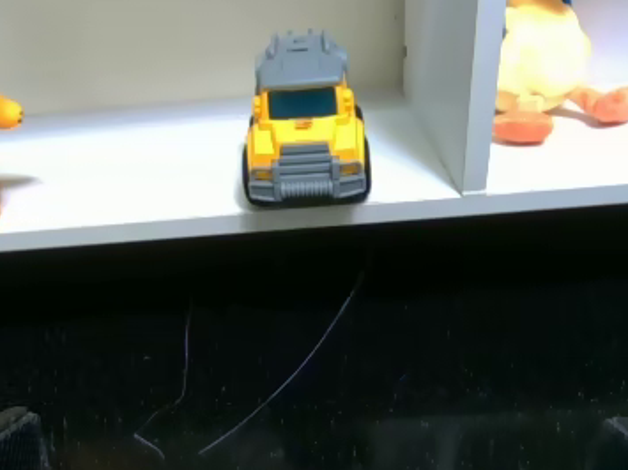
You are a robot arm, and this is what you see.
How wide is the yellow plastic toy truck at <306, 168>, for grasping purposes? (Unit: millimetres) Close to 57 millimetres.
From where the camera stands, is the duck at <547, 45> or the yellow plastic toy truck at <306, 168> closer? The yellow plastic toy truck is closer to the camera.
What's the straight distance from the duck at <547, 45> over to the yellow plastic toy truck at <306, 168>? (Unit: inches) It comes to 7.1 inches.
